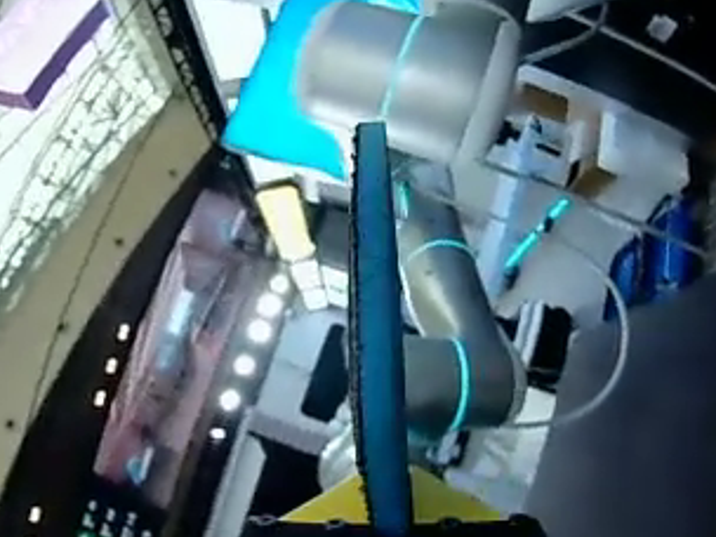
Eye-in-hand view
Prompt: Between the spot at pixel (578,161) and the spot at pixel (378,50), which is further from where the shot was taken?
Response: the spot at pixel (578,161)

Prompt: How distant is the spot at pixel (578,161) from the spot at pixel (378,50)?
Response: around 1.92 m

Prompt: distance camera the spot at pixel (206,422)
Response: around 6.21 m

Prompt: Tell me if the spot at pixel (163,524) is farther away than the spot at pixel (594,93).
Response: yes

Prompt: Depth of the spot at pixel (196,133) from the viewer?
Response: around 6.50 m

